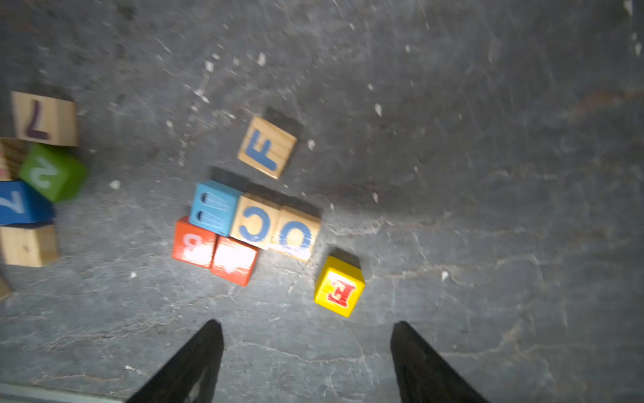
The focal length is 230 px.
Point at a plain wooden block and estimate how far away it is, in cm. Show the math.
Position in the image: (258, 212)
Opposite edges: (248, 243), (262, 198)
Span in pixels = sqrt((262 - 248)^2 + (243 - 198)^2) = 47 px
Actual span: about 3.3 cm
Depth = focal length * actual span / span in pixels = 230 * 3.3 / 47 = 16.1 cm
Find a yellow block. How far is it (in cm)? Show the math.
Position in the image: (340, 280)
Opposite edges: (319, 276), (359, 296)
Span in pixels = sqrt((359 - 319)^2 + (296 - 276)^2) = 45 px
Actual span: about 3.2 cm
Depth = focal length * actual span / span in pixels = 230 * 3.2 / 45 = 16.4 cm
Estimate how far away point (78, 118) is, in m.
0.17
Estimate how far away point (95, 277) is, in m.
0.19
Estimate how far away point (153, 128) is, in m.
0.17
